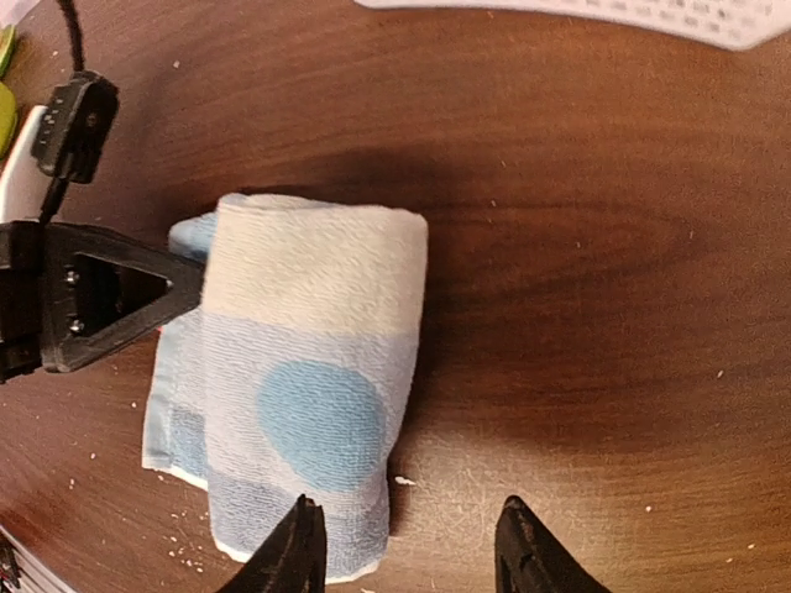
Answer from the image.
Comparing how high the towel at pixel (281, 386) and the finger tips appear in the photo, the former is higher.
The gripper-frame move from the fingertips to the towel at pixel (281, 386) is 41 mm left, 8 mm up and 44 mm forward.
